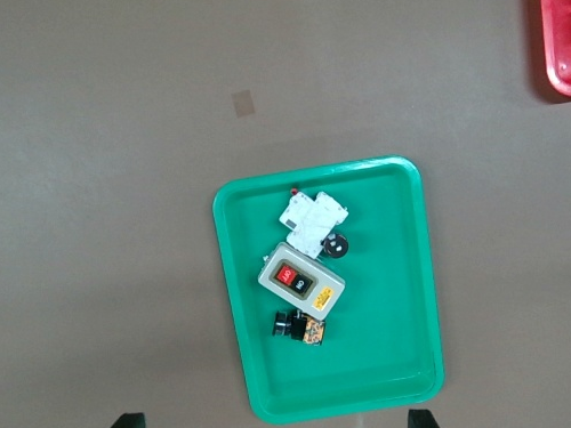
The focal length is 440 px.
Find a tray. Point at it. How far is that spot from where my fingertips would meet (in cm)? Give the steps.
Where the fingertips would meet: pixel (279, 419), depth ≈ 16.4 cm
Tray: pixel (378, 358), depth ≈ 61.5 cm
Ahead = object depth − fingertip depth = 61.5 − 16.4 = 45.1 cm
Right of the fingertips ≈ 10.9 cm
Down from the fingertips ≈ 8.6 cm
Distance = √(ahead² + right² + down²) = √(45.1² + 10.9² + 8.6²) = 47.2 cm
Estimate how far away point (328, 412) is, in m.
0.599
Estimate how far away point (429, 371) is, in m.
0.604
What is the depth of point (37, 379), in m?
0.615
